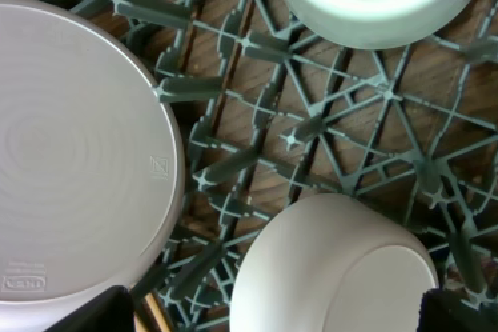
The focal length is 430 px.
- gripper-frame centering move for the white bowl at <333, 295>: 2.6 centimeters right, then 6.6 centimeters down.
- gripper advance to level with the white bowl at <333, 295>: 7.6 centimeters.
